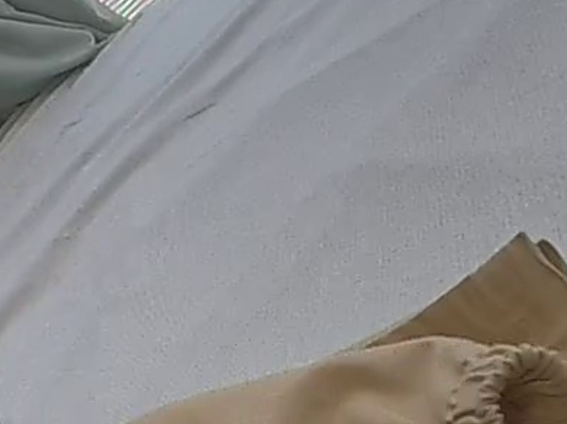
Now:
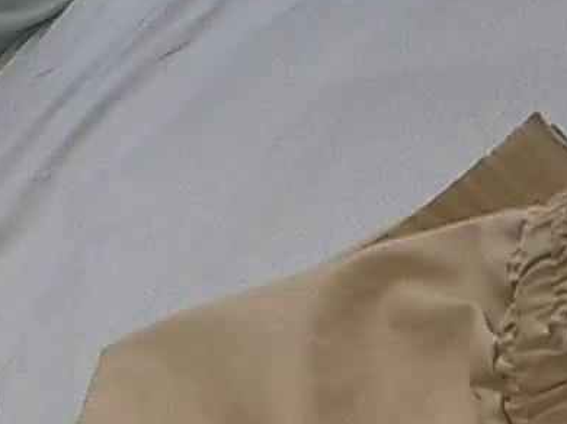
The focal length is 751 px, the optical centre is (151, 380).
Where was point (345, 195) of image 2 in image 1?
[344, 290]
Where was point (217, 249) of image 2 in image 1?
[222, 333]
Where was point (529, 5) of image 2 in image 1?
[532, 98]
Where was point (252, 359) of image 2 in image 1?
out of view
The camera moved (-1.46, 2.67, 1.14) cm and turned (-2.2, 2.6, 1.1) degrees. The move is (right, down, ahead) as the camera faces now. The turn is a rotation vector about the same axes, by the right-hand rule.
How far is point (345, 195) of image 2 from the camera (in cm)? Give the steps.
Match in image 1: (344, 290)
Lens distortion: too large to triangulate
Depth by eye ≈ 31.4 cm
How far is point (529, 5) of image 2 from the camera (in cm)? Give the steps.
Match in image 1: (532, 98)
Lens distortion: too large to triangulate
Depth by eye ≈ 28.7 cm
